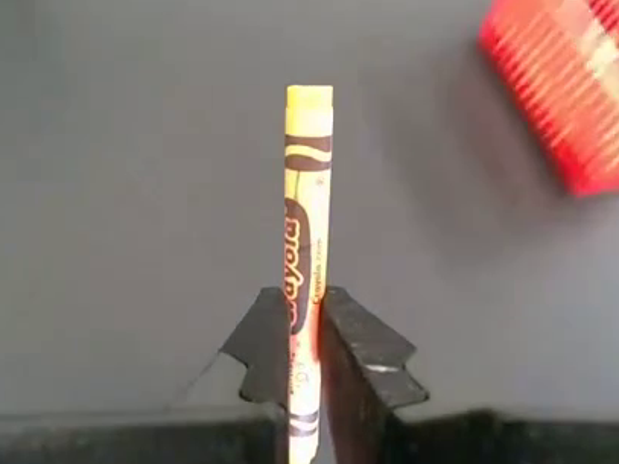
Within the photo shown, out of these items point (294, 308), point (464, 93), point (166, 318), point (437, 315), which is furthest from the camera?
point (464, 93)

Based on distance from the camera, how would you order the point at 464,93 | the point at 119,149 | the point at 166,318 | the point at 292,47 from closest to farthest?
1. the point at 166,318
2. the point at 119,149
3. the point at 292,47
4. the point at 464,93

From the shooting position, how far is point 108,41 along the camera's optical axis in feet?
0.81

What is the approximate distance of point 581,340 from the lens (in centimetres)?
27.7

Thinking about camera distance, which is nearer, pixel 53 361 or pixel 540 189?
pixel 53 361

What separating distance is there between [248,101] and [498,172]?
0.498 feet

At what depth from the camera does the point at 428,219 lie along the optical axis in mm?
272

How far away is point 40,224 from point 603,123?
288 mm

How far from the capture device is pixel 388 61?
1.003 ft

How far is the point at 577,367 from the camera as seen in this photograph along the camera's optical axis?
0.884 feet

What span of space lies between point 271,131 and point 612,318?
0.21 meters

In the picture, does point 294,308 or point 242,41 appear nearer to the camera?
point 294,308

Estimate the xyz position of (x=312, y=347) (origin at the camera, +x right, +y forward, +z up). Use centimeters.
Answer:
(0.0, 10.4, -2.4)

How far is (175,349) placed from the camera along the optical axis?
0.670ft

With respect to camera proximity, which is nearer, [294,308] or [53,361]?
[294,308]

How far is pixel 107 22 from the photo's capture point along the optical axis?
25.1 centimetres

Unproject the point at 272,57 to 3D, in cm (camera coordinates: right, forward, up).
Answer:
(-2.1, 27.9, 9.9)

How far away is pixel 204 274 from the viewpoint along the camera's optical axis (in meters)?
0.22

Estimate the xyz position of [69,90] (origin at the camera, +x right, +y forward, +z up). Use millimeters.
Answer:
(-118, 230, 69)

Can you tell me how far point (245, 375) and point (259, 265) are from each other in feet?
0.53

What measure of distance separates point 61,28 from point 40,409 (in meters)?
0.19

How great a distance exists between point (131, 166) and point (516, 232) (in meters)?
0.21

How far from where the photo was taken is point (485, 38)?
12.94 inches
